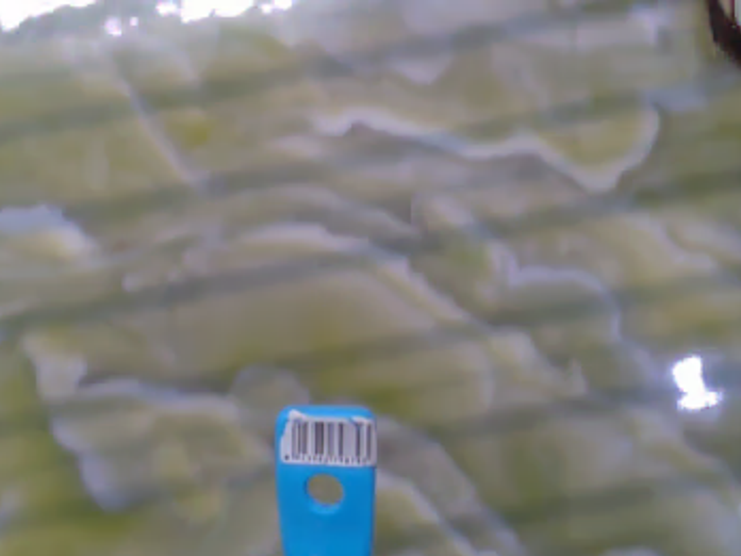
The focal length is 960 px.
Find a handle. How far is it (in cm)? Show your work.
Pixel: (326, 531)
Endpoints: (282, 538), (373, 538)
Size in pixels = 373 - 282 = 91 px
Physical size: about 1.5 cm
Distance from the camera = focal length * physical size / size in pixels = 960 * 1.5 / 91 = 15.8 cm
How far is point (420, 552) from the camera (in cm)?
39.5
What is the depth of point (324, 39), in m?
0.396
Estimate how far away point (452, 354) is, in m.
0.396
